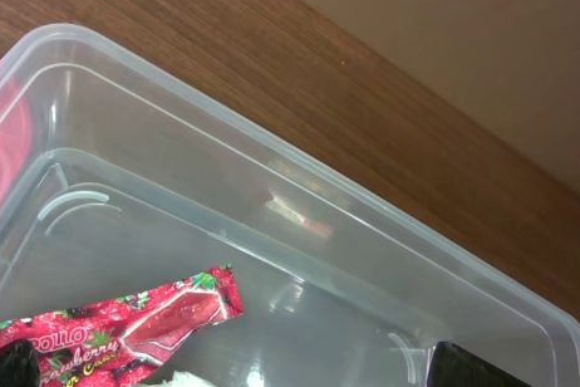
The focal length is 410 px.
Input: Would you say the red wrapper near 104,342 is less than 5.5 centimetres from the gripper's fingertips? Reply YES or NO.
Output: NO
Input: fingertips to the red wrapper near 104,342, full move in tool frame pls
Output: left by 6.0 centimetres / down by 6.2 centimetres / forward by 7.3 centimetres
